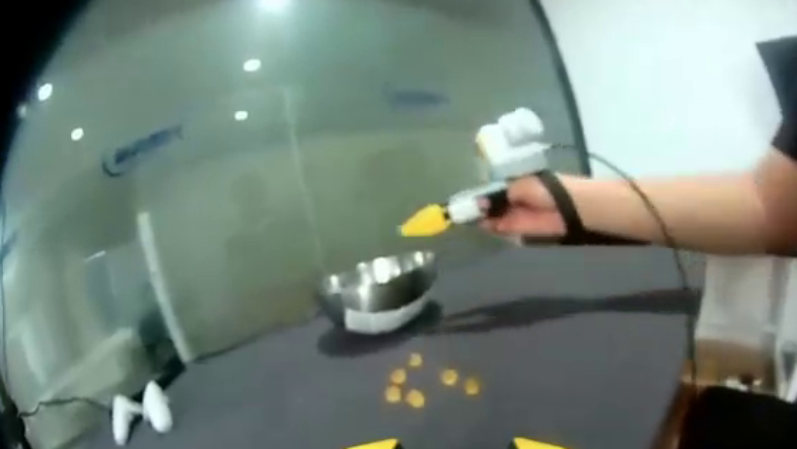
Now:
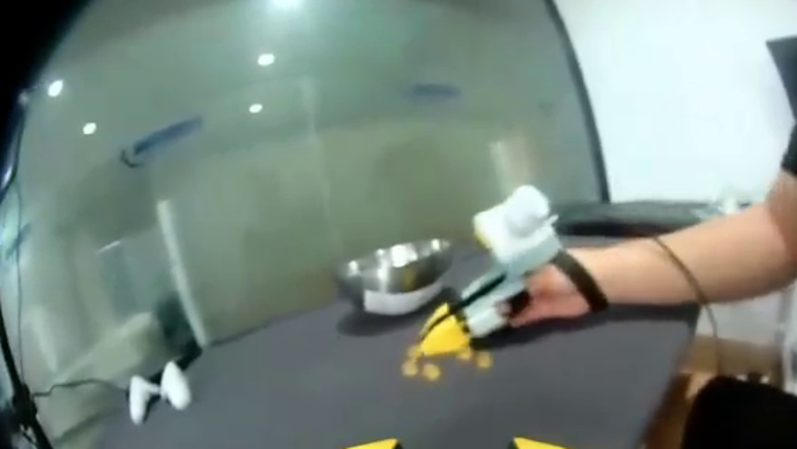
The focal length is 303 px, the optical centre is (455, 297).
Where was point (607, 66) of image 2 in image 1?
[594, 73]
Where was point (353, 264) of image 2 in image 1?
[334, 279]
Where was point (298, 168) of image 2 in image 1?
[280, 179]
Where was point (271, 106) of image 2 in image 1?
[255, 113]
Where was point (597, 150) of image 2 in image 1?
[584, 158]
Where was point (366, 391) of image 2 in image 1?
[348, 417]
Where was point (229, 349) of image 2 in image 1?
[212, 367]
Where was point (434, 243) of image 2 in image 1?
[418, 255]
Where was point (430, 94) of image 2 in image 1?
[416, 102]
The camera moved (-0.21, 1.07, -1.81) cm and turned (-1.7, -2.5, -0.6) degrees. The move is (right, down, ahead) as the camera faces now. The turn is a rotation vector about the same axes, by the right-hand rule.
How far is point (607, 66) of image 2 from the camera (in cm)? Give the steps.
Match in image 1: (594, 73)
Lens distortion: too large to triangulate
Estimated depth ≈ 106.7 cm
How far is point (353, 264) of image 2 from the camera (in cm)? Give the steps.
Match in image 1: (334, 279)
Lens distortion: small
Without the rotation = (334, 279) rotated by (1.7, 2.5, 0.6) degrees = (349, 269)
Shift in y = 269 - 264 = 5 px, too small to triangulate
Estimated depth ≈ 50.6 cm
